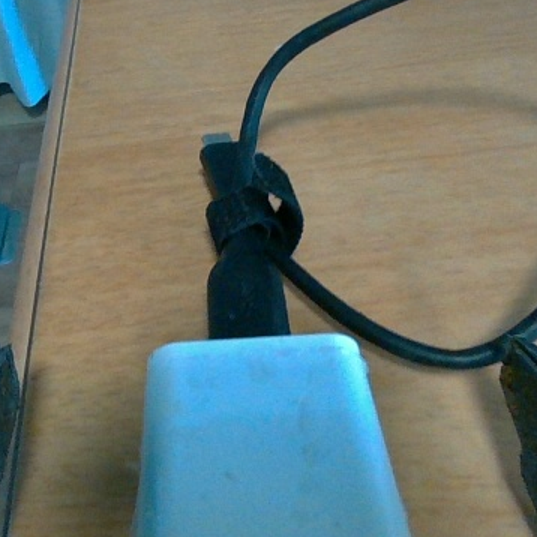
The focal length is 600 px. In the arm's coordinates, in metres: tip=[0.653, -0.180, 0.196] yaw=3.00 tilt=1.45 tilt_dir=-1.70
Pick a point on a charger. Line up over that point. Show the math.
Charger: pixel (269, 473)
Spot straight below the gripper: (243, 374)
Offset right in the image ≈ 0.003 m
Offset up in the image ≈ -0.019 m
Image right, in the arm's axes = (cos(yaw), sin(yaw)) = (cos(3.00), sin(3.00)) = (-0.990, 0.141)
Image up, in the arm's axes = (-sin(yaw), cos(yaw)) = (-0.141, -0.990)
Move = offset right * image right + offset up * image up = 0.003 * (-0.990, 0.141) + (-0.019) * (-0.141, -0.990) = (0.000, 0.019) m
Target = tip + move = (0.653, -0.180) + (0.000, 0.019) = (0.653, -0.161) m
Length of the move = sqrt(0.000^2 + 0.019^2) = 0.019 m
Lined up to begin with (within 0.02 m)? 0.019 < 0.02, so yes
